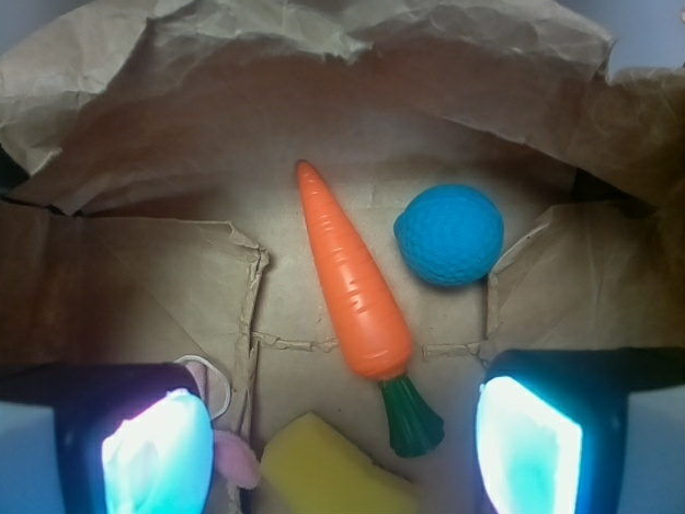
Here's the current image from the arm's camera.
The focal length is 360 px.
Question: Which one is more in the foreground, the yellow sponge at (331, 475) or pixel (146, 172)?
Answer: The yellow sponge at (331, 475).

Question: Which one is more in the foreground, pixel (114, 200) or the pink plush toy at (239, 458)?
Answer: The pink plush toy at (239, 458).

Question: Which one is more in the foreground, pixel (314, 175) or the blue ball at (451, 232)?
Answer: The blue ball at (451, 232).

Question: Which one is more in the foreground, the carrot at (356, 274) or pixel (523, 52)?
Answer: Pixel (523, 52).

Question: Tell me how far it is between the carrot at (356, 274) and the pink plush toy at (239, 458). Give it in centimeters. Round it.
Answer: About 8 cm.

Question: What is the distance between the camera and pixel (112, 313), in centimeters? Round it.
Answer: About 16 cm.

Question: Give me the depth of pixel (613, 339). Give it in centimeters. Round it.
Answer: About 15 cm.

